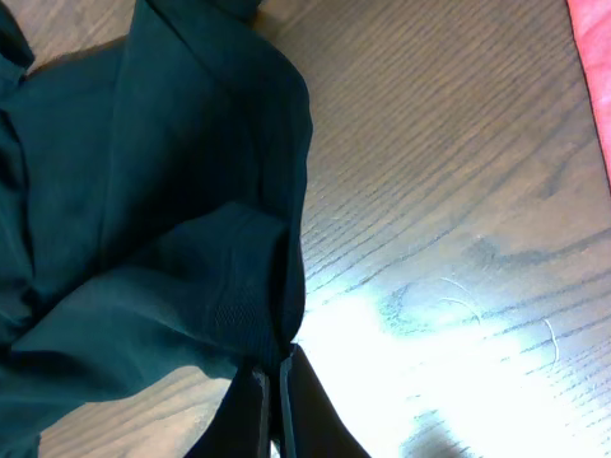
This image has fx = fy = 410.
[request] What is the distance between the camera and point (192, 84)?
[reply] roughly 0.259 m
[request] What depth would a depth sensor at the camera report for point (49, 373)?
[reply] roughly 0.297 m
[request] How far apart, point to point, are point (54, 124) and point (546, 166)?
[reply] roughly 0.334 m
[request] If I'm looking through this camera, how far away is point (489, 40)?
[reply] roughly 0.250 m
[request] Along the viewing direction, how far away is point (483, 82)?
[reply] roughly 0.255 m
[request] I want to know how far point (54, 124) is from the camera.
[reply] roughly 0.288 m
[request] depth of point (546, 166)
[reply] roughly 0.261 m
